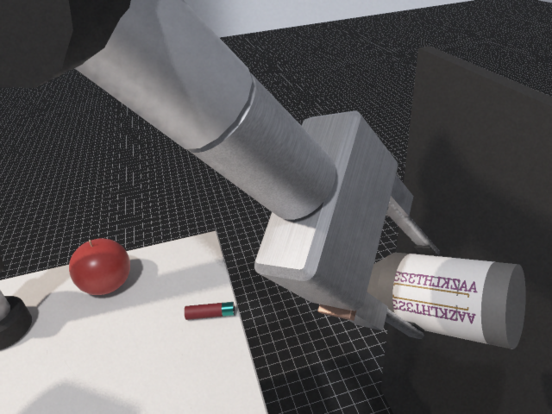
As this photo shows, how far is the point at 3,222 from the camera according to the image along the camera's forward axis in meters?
2.027

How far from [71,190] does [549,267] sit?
7.255 feet

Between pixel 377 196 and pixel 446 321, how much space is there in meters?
0.128

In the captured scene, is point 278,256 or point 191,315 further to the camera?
point 191,315

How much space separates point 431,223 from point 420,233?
44.8cm

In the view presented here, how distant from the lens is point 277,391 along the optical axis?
3.978ft

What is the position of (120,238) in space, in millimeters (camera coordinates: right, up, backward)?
(-671, -136, -1853)

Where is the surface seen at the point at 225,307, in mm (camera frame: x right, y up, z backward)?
(-66, -132, -566)

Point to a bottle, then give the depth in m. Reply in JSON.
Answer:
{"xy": [454, 296], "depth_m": 0.303}

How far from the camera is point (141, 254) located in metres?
0.695

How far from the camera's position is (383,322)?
27.4 centimetres

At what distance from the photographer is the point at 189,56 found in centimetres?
14.3

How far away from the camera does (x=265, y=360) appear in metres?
1.297

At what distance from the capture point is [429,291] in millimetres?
315

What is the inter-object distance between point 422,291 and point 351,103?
8.920ft

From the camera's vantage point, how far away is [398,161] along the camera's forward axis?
220.9 centimetres

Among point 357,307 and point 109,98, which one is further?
point 109,98

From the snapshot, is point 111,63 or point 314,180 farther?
point 314,180
